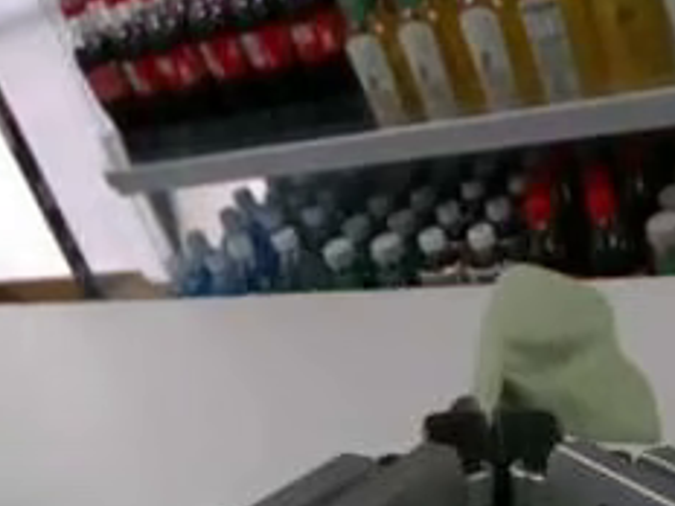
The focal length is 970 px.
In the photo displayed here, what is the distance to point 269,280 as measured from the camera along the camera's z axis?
1.33 m

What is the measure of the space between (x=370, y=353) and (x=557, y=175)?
0.64 metres

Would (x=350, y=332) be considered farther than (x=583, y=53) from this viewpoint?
No

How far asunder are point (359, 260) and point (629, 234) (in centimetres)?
37.2

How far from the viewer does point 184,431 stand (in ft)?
1.68

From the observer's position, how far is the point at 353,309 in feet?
1.85

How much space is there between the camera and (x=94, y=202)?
252.9 cm

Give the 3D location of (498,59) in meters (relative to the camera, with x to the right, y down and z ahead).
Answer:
(0.168, -0.200, 0.978)

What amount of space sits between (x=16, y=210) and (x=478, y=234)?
191.5 centimetres

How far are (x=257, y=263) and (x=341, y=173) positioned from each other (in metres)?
0.19

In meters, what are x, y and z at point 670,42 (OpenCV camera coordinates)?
(0.317, -0.201, 0.879)

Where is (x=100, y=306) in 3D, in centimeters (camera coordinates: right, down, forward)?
(-16.5, 3.8, 71.8)

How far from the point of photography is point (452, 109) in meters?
1.03

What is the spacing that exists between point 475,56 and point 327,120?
226mm

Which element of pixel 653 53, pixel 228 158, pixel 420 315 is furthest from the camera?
pixel 228 158

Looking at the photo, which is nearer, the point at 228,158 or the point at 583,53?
the point at 583,53

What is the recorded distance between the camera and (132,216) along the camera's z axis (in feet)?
8.17

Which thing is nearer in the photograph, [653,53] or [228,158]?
[653,53]

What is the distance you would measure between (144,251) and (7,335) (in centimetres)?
180.6

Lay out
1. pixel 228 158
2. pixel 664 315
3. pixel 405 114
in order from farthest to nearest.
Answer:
pixel 228 158
pixel 405 114
pixel 664 315

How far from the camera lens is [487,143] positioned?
39.98 inches

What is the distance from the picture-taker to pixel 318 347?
53.7 centimetres

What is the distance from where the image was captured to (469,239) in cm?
110.3
